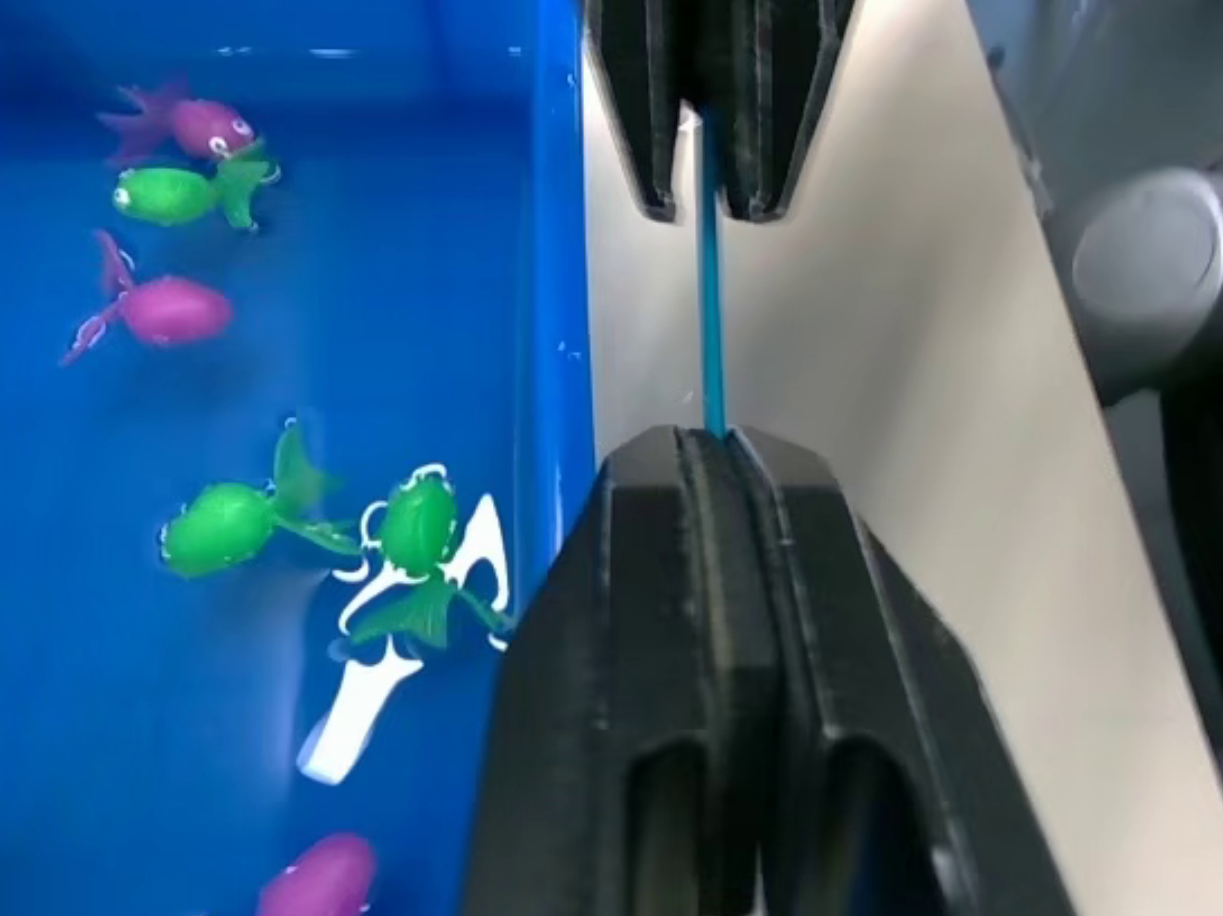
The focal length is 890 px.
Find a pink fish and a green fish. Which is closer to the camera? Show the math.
Pink fish: at (209, 131), depth: about 22.7 cm
Green fish: at (234, 517), depth: about 18.7 cm
Comparison: 18.7 < 22.7
Answer: green fish
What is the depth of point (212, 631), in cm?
18.9
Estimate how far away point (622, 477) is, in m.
0.074
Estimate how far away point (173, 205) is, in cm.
21.8
